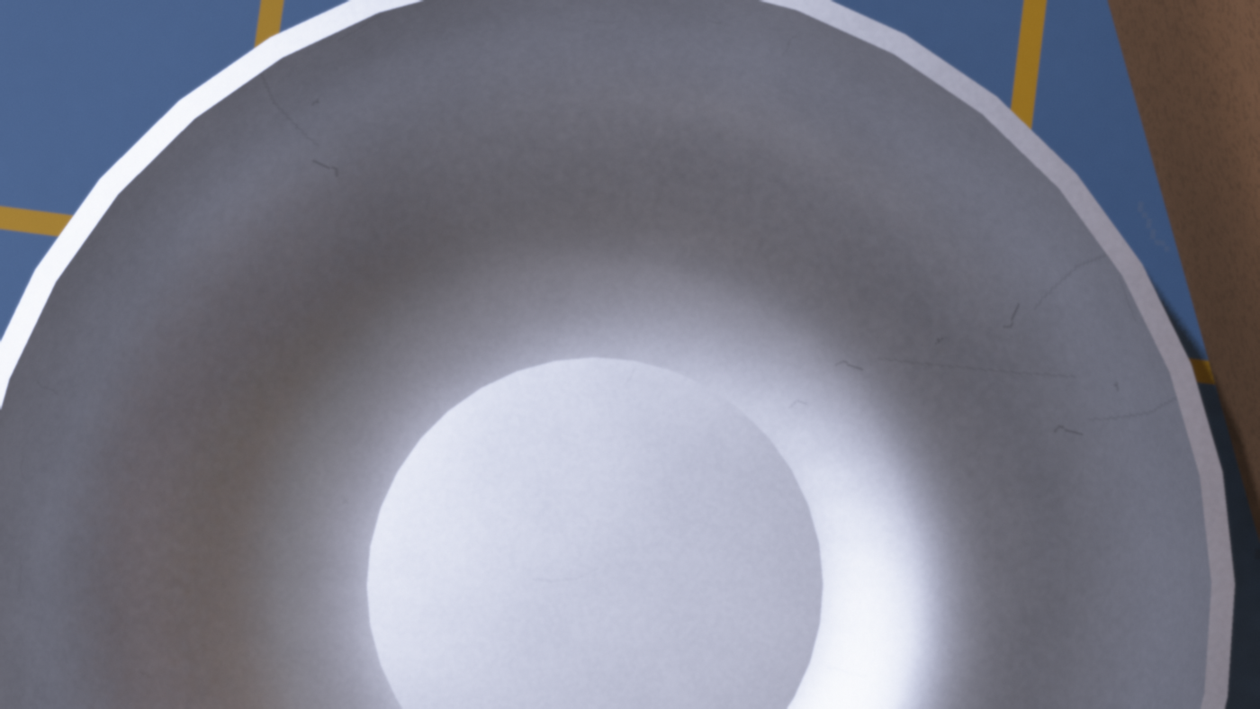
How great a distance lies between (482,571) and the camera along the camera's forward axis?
399mm

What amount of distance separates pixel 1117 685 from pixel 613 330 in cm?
8.9

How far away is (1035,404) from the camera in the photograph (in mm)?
384

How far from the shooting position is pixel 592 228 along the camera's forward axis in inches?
15.68

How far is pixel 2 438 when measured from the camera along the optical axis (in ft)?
1.175

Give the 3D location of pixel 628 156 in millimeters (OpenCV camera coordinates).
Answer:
(0, -28, 392)

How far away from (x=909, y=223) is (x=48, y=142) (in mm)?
129

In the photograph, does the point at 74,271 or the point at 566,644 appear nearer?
the point at 74,271

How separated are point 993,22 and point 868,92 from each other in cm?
4.6

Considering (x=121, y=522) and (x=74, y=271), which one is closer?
(x=74, y=271)

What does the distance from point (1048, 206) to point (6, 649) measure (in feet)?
0.493

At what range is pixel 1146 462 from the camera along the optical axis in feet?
1.209

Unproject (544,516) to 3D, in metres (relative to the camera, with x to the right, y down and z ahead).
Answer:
(-0.013, 0.024, 0.400)

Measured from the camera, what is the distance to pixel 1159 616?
14.45 inches

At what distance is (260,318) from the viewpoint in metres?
0.391

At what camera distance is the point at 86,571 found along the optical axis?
37.8 cm

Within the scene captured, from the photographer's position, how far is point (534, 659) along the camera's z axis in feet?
1.307

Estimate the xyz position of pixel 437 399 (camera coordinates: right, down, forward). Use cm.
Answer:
(-2.8, 0.7, 40.1)

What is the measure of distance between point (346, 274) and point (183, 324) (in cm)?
2.5

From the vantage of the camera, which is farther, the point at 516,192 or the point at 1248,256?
the point at 516,192
